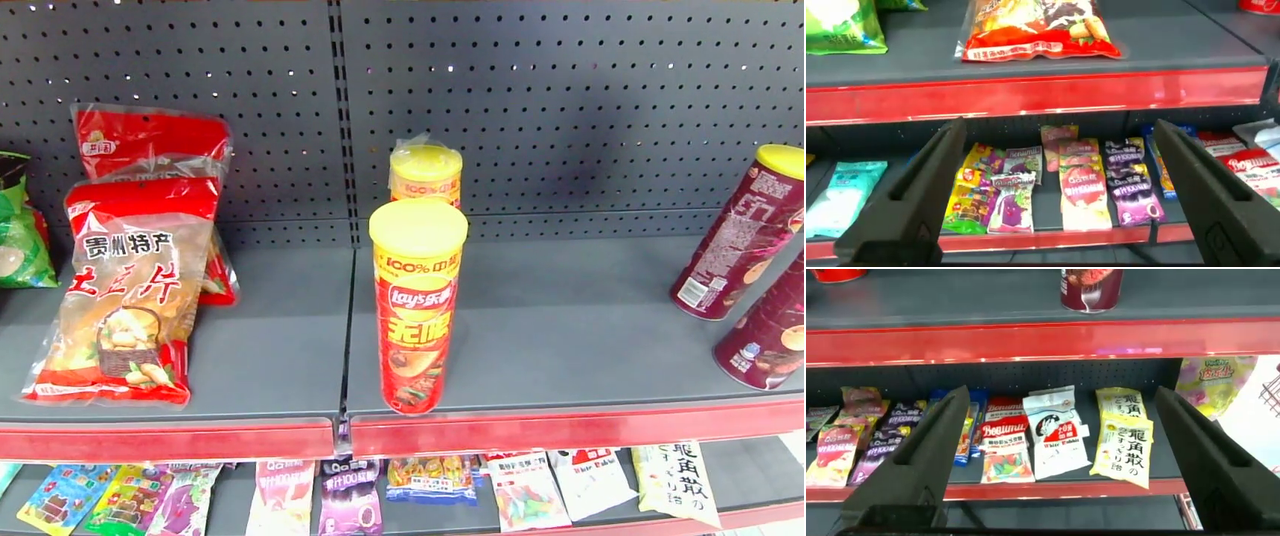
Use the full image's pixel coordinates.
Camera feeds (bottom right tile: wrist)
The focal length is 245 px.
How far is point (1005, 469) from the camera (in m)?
0.583
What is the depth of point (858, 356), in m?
0.278
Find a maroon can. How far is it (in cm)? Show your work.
Position in the image: (1092, 287)
Edge pixels: (1061, 291), (1120, 291)
Span in the image = 1120 − 1061 = 59 px
Physical span ≈ 6.3 cm
Depth = focal length × physical span ÷ span in the image = 245 × 6.3 ÷ 59 = 26.2 cm
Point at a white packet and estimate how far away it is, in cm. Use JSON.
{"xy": [1058, 433], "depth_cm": 61.3}
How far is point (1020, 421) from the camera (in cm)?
63.2
